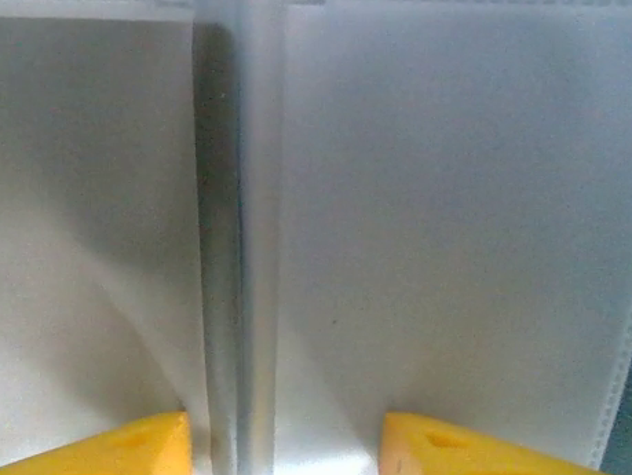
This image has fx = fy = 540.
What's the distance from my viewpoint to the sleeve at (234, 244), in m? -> About 0.084 m.
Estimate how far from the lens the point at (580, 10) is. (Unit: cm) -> It's 7.4 cm away.
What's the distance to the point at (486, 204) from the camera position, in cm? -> About 8.1 cm from the camera.
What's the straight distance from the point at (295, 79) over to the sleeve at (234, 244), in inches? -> My estimate is 1.0 in.
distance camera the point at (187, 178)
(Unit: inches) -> It's 3.2 in away.
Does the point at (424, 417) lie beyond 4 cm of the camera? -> yes
